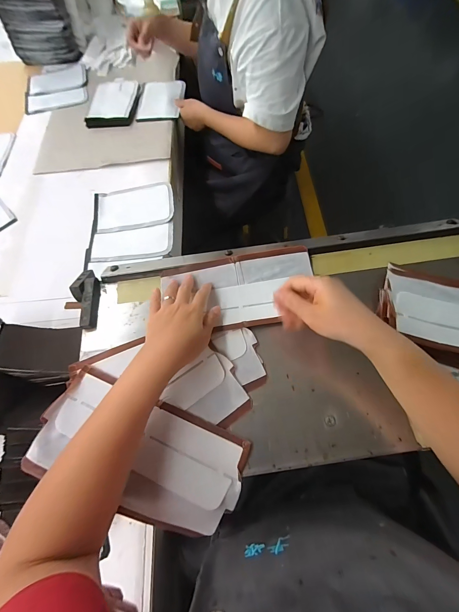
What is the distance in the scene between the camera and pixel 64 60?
3.089 ft

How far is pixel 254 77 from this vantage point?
58.0cm

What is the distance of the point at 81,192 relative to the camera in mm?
686

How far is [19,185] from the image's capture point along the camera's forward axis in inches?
28.26

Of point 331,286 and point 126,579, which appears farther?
point 126,579

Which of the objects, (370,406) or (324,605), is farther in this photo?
(370,406)

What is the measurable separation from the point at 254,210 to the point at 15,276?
1.008 m

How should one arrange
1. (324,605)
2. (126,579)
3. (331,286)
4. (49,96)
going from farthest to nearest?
1. (49,96)
2. (126,579)
3. (331,286)
4. (324,605)

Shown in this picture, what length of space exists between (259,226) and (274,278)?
3.367 ft

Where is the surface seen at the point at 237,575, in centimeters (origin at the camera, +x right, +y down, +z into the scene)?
(0.6, 20.8, 21.7)

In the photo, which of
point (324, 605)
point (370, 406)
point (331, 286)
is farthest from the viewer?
point (370, 406)

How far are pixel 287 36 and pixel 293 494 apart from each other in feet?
2.608

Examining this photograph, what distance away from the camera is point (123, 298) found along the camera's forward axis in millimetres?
431

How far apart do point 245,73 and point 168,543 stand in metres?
0.867

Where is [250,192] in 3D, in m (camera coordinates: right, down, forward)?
(0.068, -0.366, 0.904)

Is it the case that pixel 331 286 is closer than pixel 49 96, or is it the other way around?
pixel 331 286

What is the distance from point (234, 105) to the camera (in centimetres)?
71.6

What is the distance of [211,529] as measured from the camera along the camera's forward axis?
12.31 inches

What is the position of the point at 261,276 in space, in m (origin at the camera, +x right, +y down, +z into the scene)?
(0.048, -0.044, 0.425)

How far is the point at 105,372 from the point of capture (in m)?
0.364

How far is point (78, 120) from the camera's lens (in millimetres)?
812

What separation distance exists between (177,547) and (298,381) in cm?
30.4

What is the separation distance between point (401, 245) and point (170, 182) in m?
0.532
